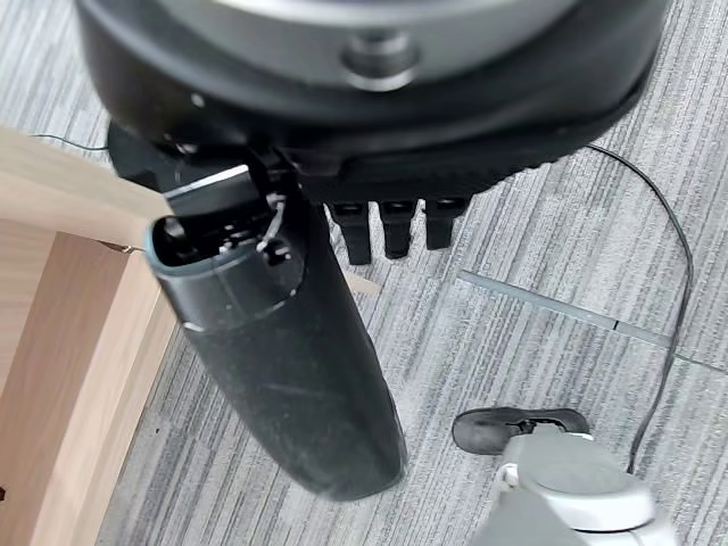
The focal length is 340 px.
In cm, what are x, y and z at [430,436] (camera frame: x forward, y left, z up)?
(57.8, -11.8, -25.7)

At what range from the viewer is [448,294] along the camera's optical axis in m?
0.583

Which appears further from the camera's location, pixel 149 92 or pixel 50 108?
pixel 50 108

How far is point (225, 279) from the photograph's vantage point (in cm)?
6.6

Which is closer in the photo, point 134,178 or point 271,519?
point 134,178

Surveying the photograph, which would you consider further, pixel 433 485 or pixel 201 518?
pixel 201 518

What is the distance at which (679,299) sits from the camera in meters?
0.492

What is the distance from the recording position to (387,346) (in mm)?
607

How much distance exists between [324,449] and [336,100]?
0.082 metres

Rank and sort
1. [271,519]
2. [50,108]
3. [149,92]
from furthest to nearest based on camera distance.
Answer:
[50,108] > [271,519] > [149,92]

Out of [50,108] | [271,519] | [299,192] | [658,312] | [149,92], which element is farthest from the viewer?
[50,108]

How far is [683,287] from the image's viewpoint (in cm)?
49.2

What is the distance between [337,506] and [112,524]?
529 millimetres

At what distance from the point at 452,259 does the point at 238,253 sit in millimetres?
553

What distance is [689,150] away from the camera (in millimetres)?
501

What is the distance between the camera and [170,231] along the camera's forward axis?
7.1cm

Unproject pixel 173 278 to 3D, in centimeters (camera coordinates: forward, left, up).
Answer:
(6.6, 3.6, 0.1)

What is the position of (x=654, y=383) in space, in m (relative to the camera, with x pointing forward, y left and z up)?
(0.493, -0.428, -0.145)

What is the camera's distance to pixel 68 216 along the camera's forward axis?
16.6cm

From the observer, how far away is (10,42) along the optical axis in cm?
98.0

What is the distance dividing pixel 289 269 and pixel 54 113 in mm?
1227

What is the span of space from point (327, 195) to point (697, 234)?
652 mm

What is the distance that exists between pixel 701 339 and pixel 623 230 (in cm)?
18.6
